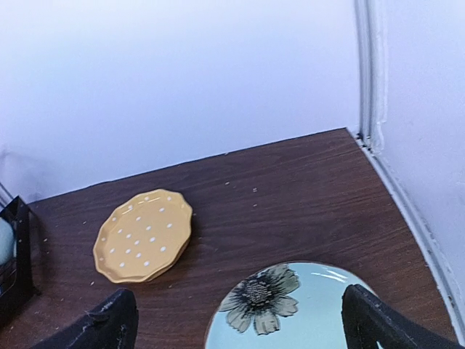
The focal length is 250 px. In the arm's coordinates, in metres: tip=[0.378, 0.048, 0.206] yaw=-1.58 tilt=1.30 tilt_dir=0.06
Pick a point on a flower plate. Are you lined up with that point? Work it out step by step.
Flower plate: pixel (320, 313)
Where the gripper would land, going straight down: below the image
Error right in the image ≈ 0.046 m
Error up in the image ≈ 0.045 m
Image right, in the arm's axes = (cos(yaw), sin(yaw)) = (cos(-1.58), sin(-1.58)) = (-0.009, -1.000)
Image up, in the arm's axes = (-sin(yaw), cos(yaw)) = (1.000, -0.009)
Move = error right * image right + error up * image up = 0.046 * (-0.009, -1.000) + 0.045 * (1.000, -0.009) = (0.045, -0.046) m
Goal = tip + move = (0.378, 0.048) + (0.045, -0.046) = (0.423, 0.002) m
Distance to move = sqrt(0.045^2 + (-0.046)^2) = 0.064 m
Lined up (within 0.02 m)? 0.064 >= 0.02, so no
